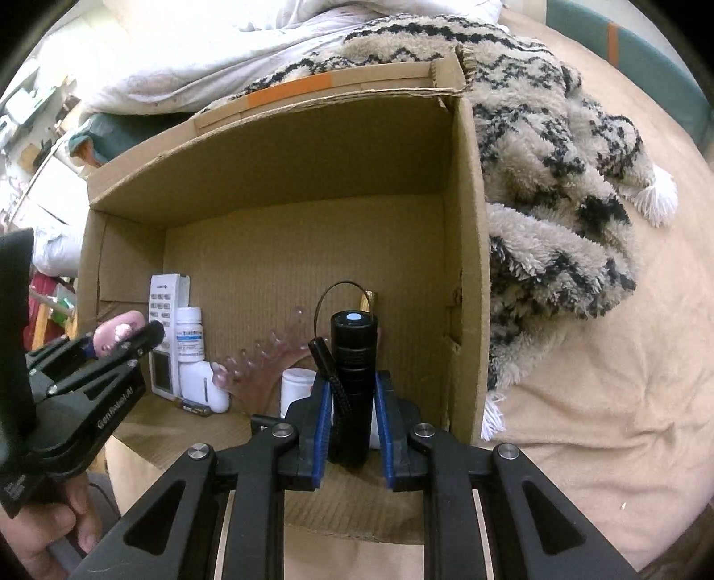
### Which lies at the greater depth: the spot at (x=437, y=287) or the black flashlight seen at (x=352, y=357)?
The spot at (x=437, y=287)

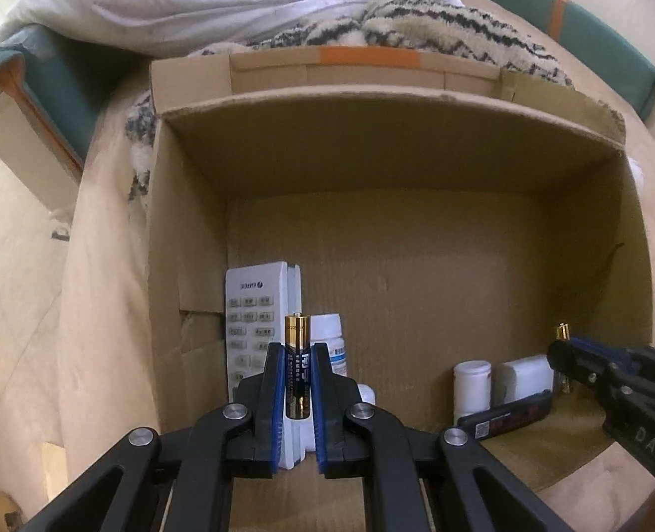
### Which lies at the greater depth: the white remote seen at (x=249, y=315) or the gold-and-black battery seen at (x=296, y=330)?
The white remote

